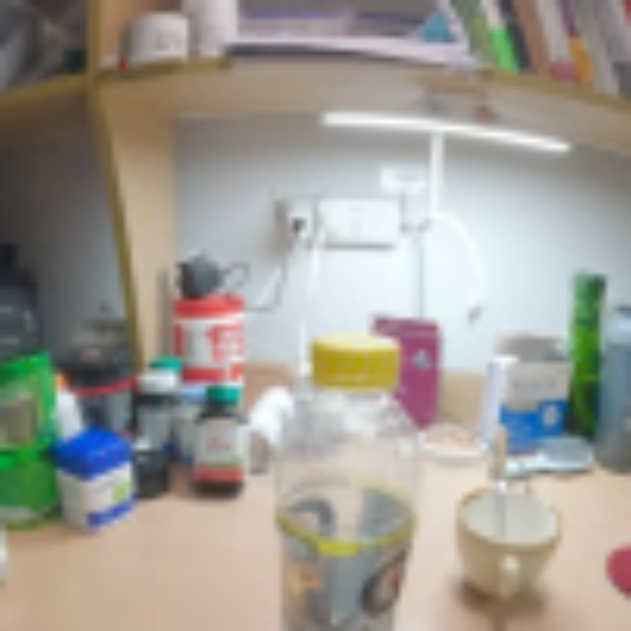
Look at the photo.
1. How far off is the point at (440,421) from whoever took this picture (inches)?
31.3 inches
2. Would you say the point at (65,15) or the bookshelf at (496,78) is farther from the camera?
the point at (65,15)
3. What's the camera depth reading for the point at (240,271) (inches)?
37.1 inches
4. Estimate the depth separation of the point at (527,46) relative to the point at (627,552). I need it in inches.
3.5 inches
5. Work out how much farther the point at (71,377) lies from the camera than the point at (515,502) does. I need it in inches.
6.1 inches
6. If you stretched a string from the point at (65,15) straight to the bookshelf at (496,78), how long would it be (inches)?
21.3 inches
